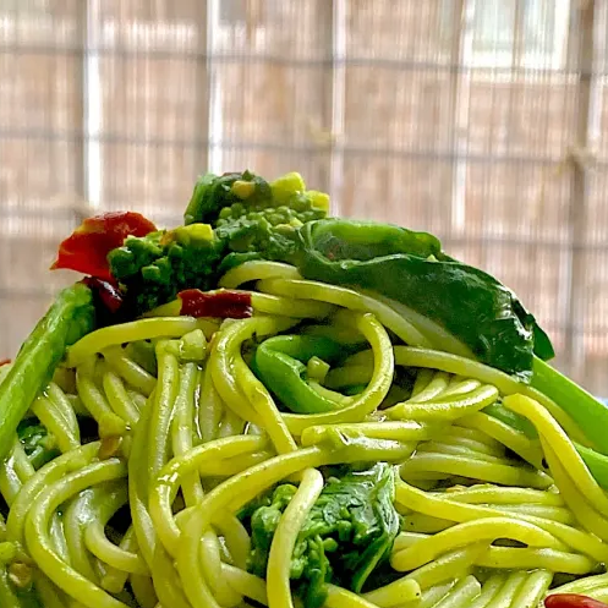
For this image, determine the depth of the broccoli floret @ (215, 237). I need it in mm. 274
Measure how far the green leafy vegetable @ (0, 420) and the broccoli floret @ (215, 237) are from each other. I need it in mm. 49
The point at (58, 598) from the dried chili flake @ (99, 241), distance (mm)? 68
Between the point at (135, 310) and the point at (168, 395), what's the distance (mm)? 25
How far into the scene is the dried chili flake @ (99, 241), counting from the camera (mm)? 280
The green leafy vegetable @ (0, 420): more than 500 millimeters from the lens or not? Yes or no? No.
Estimate the distance from the camera to the point at (135, 310). I need it in mm. 273
What distance separates the point at (58, 598) from the camera (mm)? 237
